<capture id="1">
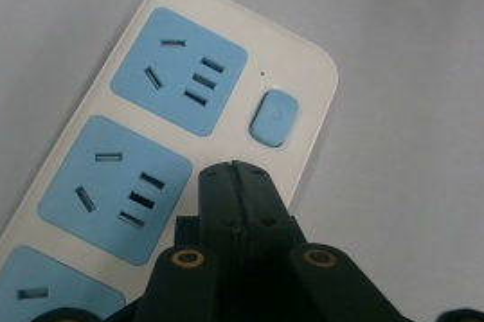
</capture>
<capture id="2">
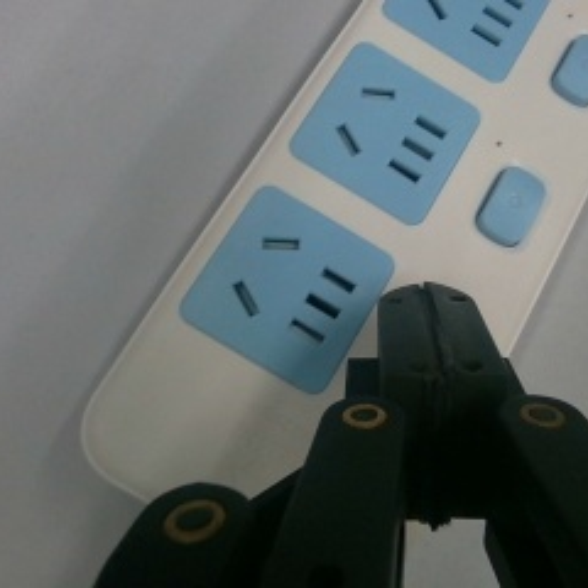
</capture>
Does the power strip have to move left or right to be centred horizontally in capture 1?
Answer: right
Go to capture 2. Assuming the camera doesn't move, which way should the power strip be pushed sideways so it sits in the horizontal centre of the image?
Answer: left
